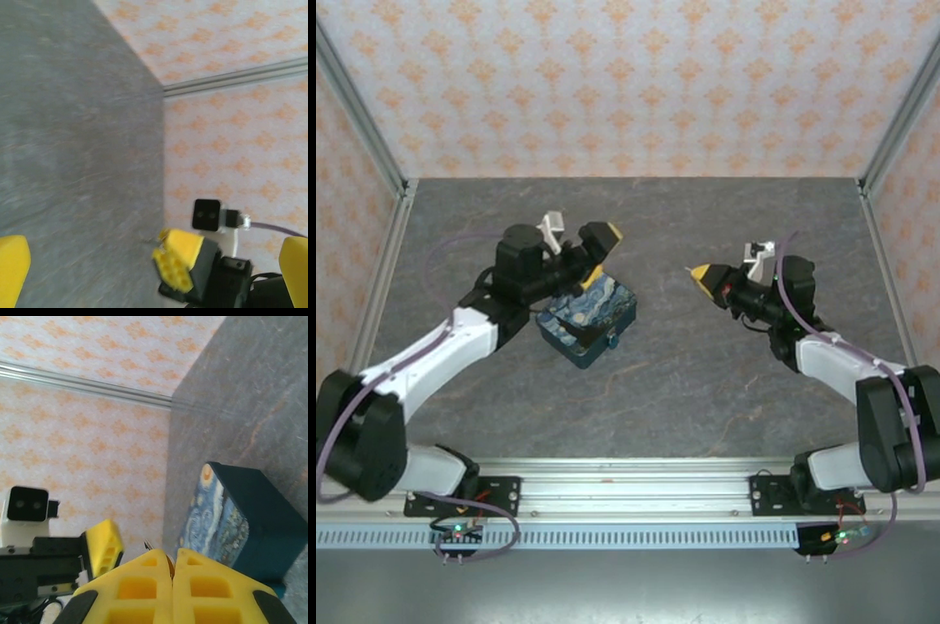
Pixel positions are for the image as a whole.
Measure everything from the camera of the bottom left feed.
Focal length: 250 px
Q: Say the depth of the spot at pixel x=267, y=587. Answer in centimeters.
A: About 6.4 cm from the camera.
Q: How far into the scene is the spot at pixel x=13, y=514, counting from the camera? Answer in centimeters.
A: About 29.0 cm.
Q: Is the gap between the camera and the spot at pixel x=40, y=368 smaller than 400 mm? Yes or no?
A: no
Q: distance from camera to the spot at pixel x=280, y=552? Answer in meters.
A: Somewhere near 0.235 m.
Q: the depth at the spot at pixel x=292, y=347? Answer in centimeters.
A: Estimated at 28.6 cm.
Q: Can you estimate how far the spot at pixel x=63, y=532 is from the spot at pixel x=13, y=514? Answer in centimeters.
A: approx 50.0 cm
